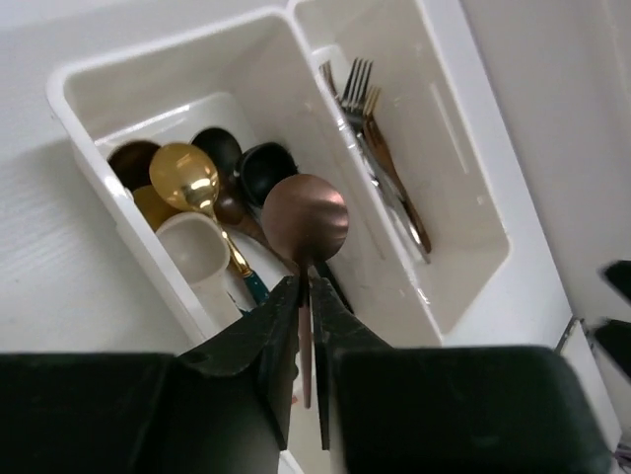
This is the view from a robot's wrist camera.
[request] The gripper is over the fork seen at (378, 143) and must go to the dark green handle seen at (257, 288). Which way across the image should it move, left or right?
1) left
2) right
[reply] 1
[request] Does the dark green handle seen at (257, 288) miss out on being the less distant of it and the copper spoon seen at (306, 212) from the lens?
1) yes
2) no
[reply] 1
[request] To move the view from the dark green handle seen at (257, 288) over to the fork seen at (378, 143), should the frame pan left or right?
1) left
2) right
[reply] 2
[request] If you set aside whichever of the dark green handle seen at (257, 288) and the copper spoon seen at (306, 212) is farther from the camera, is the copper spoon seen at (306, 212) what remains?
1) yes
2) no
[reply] 1
